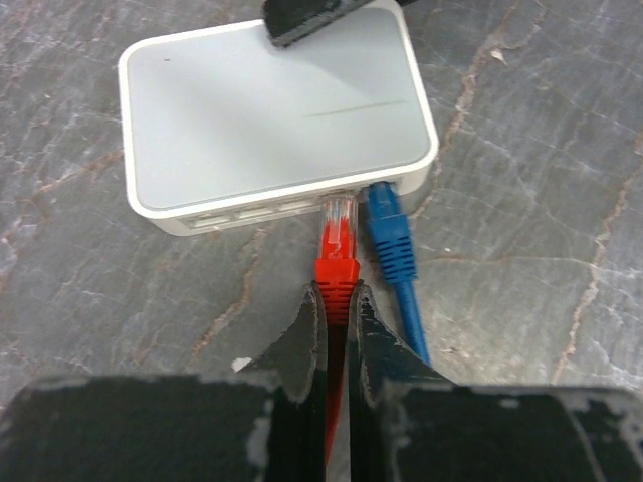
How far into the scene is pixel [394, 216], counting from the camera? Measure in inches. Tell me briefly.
Relative to the camera, pixel [394, 216] sits at a depth of 5.7 in.

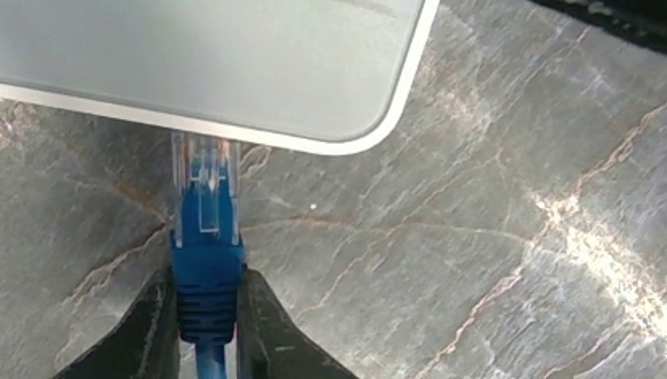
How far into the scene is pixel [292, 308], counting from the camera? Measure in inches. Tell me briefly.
Relative to the camera, pixel [292, 308] sits at a depth of 6.3 in.

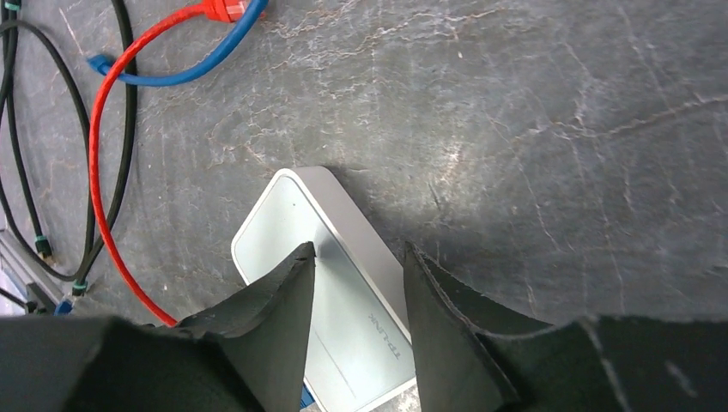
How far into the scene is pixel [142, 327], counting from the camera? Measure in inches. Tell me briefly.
Relative to the camera, pixel [142, 327] sits at a depth of 1.5 in.

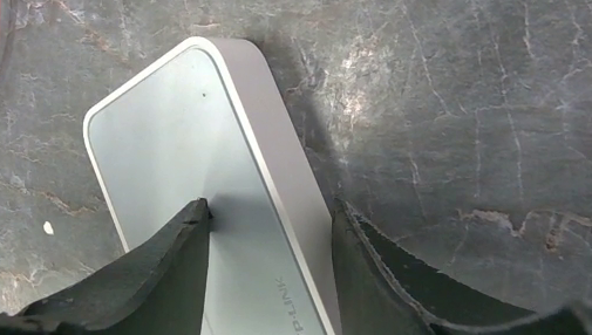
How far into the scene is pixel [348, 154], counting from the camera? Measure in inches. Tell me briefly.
Relative to the camera, pixel [348, 154] sits at a depth of 5.9 in.

